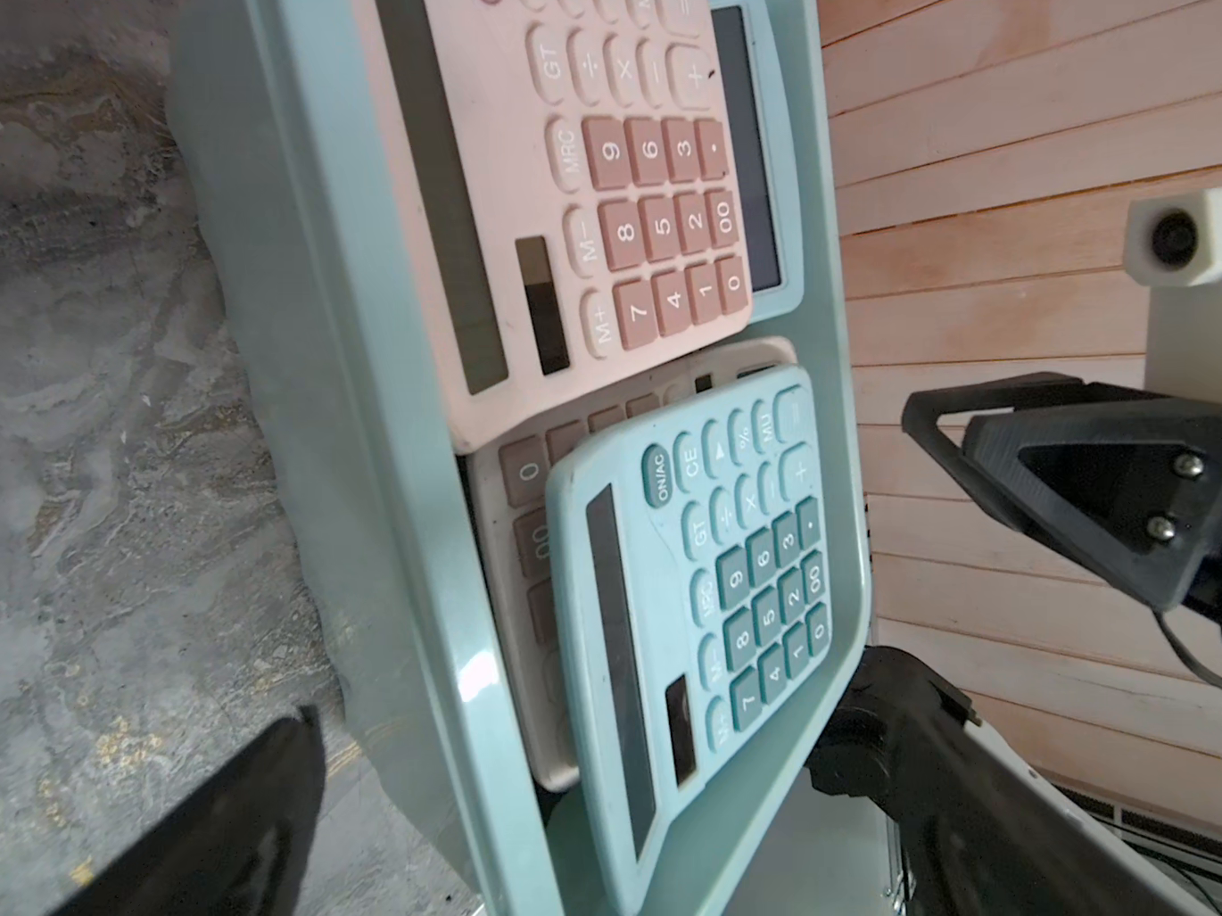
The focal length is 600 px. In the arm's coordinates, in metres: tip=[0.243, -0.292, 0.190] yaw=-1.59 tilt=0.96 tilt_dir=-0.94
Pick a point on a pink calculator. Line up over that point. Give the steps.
Pink calculator: pixel (534, 21)
Where the gripper would land: (492, 682)
Gap right in the picture ≈ 0.025 m
Gap up in the picture ≈ 0.141 m
Picture right, in the arm's axes = (cos(yaw), sin(yaw)) = (cos(-1.59), sin(-1.59)) = (-0.019, -1.000)
Picture up, in the arm's axes = (-sin(yaw), cos(yaw)) = (1.000, -0.019)
Move = gap right × picture right + gap up × picture up = 0.025 × (-0.019, -1.000) + 0.141 × (1.000, -0.019) = (0.141, -0.028) m
New position = tip + move = (0.243, -0.292) + (0.141, -0.028) = (0.384, -0.320) m
Length of the move = √(0.141² + (-0.028)²) = 0.144 m
Lined up to begin with (within 0.02 m)? 0.144 ≥ 0.02, so no
